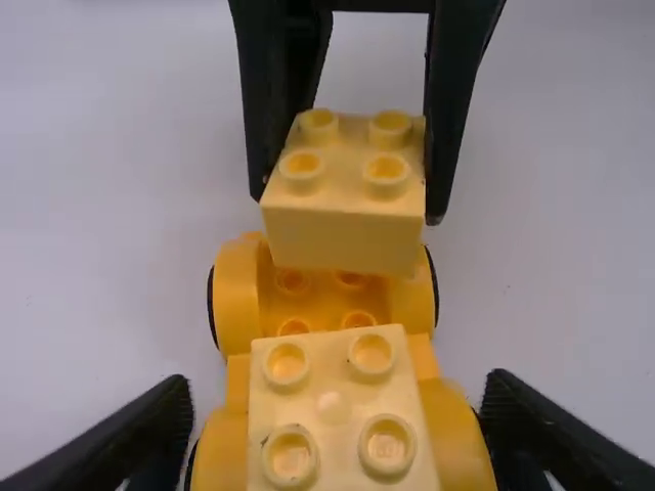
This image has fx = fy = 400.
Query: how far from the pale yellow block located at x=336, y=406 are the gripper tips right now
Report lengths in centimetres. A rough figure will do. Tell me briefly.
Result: Distance is 2 cm.
